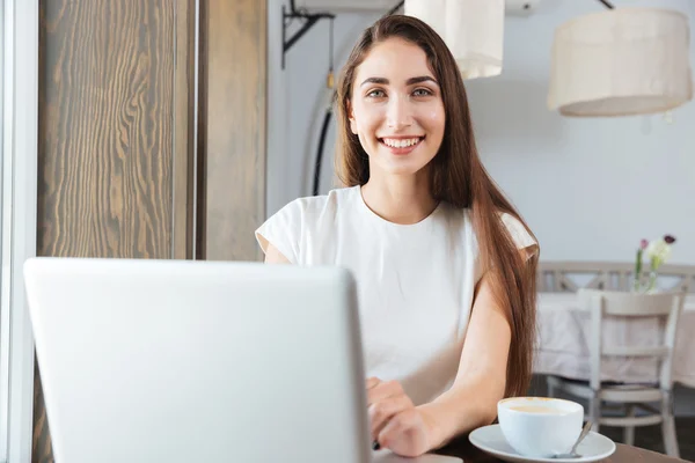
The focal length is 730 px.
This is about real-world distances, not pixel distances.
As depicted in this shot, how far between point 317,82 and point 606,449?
3.98 meters

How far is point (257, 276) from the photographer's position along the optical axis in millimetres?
475

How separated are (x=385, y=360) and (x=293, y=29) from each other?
3.71 m

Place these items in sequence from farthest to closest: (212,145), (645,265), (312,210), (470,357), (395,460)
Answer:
(645,265) > (212,145) > (312,210) > (470,357) > (395,460)

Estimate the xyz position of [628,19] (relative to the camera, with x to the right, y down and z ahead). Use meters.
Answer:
(1.12, -0.85, 2.90)

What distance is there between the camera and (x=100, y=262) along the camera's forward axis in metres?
0.53

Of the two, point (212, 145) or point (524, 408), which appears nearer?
point (524, 408)

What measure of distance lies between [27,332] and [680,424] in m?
3.83

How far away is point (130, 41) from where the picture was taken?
4.55 feet

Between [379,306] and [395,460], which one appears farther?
[379,306]

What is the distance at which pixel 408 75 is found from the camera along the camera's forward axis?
1114 mm

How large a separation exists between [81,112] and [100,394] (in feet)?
2.76

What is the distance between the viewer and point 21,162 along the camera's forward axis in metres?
1.21

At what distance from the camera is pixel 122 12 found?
1368 millimetres

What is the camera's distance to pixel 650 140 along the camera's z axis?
443 cm

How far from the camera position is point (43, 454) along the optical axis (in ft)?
3.95

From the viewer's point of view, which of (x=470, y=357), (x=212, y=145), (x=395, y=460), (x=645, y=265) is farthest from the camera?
(x=645, y=265)

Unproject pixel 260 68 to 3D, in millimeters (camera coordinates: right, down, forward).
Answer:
(-298, -555, 2475)

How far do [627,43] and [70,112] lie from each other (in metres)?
2.35

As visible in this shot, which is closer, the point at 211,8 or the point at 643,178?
the point at 211,8

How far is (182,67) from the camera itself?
155cm

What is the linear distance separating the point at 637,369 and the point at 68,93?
252cm

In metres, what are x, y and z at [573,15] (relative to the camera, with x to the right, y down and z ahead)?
(1.40, -1.33, 4.48)
